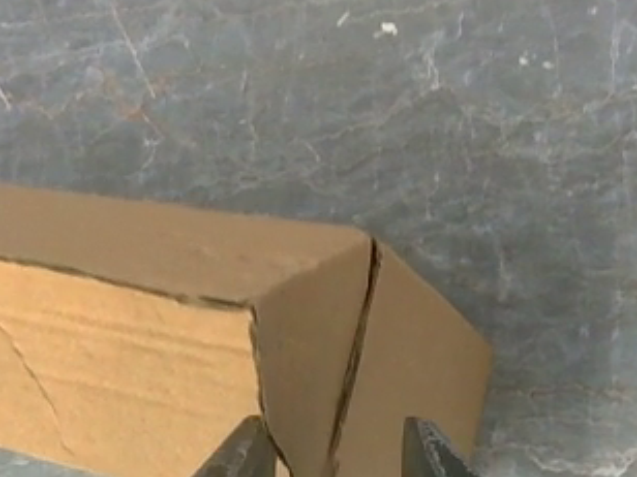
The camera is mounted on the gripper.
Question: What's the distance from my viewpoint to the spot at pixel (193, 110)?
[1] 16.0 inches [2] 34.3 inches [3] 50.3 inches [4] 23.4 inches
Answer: [1] 16.0 inches

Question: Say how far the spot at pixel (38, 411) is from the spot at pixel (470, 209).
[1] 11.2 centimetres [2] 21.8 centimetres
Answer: [2] 21.8 centimetres

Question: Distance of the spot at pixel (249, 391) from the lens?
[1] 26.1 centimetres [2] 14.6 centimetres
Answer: [2] 14.6 centimetres

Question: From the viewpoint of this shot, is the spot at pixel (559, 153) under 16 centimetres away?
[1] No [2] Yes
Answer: [1] No

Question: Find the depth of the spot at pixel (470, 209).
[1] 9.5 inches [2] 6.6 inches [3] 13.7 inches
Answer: [3] 13.7 inches

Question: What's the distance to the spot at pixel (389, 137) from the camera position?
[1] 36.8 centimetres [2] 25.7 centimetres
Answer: [1] 36.8 centimetres

